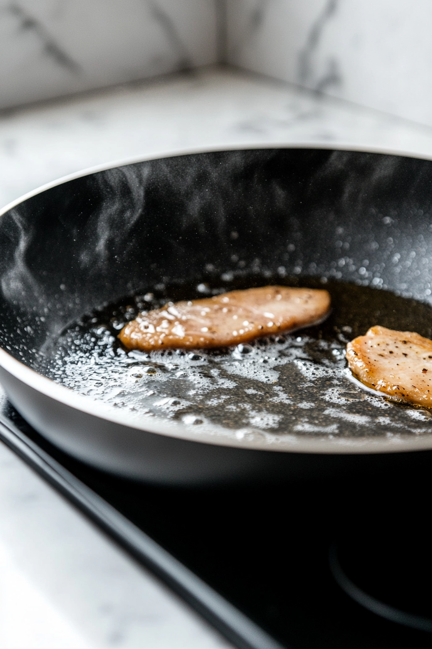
The z-distance from the camera to the golden brown chicken fillet @ [225, 319] is 59.8 cm.
Measured end to end, the golden brown chicken fillet @ [225, 319] is approximately 12.0 cm.
